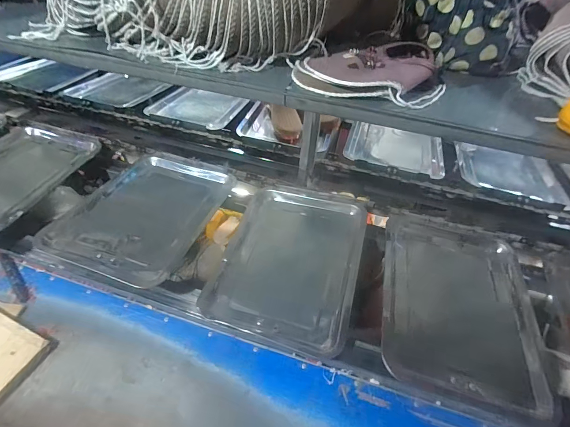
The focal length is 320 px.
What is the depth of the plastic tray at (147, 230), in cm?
67.7
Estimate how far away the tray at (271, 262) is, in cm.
64.0
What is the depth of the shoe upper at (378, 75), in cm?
46.4
